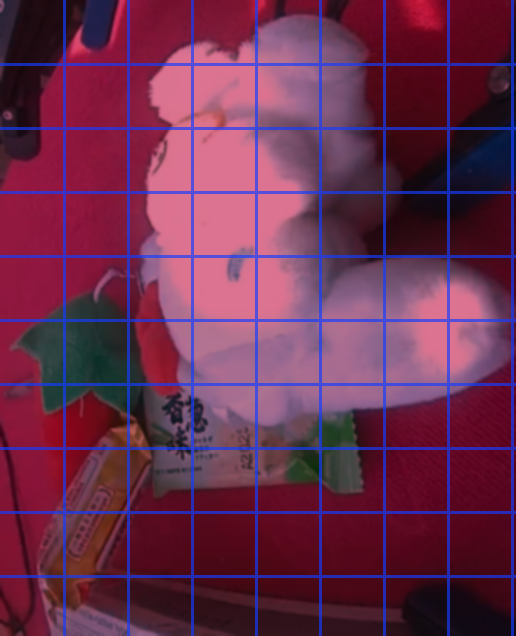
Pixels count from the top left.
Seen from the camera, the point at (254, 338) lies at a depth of 0.091 metres.
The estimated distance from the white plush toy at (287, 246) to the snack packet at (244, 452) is 0.072 metres.
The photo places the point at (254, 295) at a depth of 0.087 metres.
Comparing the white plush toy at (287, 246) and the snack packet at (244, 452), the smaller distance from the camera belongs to the white plush toy.
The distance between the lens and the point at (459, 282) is 0.071 metres.
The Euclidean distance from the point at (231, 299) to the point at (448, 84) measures 0.100 metres.
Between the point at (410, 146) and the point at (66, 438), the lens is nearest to the point at (410, 146).
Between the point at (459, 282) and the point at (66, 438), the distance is 0.147 metres.
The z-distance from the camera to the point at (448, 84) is 0.116 metres.
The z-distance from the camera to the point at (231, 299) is 0.091 metres.
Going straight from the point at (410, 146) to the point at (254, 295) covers 0.077 metres.
